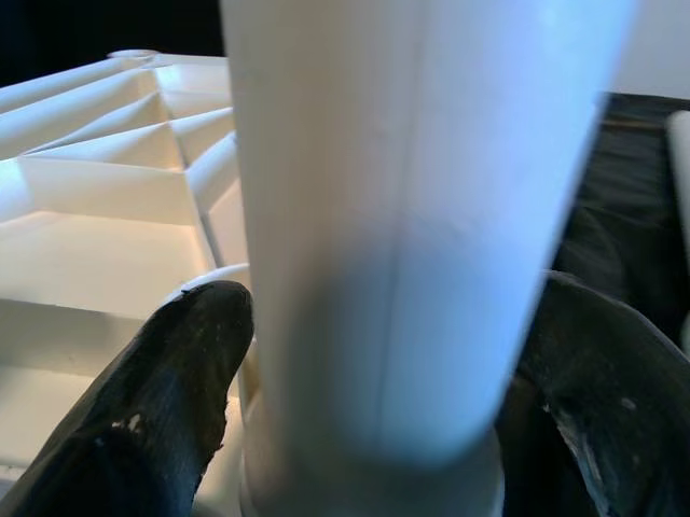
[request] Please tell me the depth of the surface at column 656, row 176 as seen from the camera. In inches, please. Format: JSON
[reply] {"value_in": 13.2}
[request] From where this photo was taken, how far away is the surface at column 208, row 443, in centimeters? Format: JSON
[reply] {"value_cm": 6.8}
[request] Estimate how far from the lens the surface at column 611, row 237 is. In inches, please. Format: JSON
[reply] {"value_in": 10.1}
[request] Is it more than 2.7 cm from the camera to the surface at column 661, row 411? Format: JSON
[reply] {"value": true}
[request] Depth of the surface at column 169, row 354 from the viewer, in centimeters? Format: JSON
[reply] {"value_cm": 6.6}
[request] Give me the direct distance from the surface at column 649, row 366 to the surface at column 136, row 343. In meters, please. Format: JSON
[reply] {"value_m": 0.077}
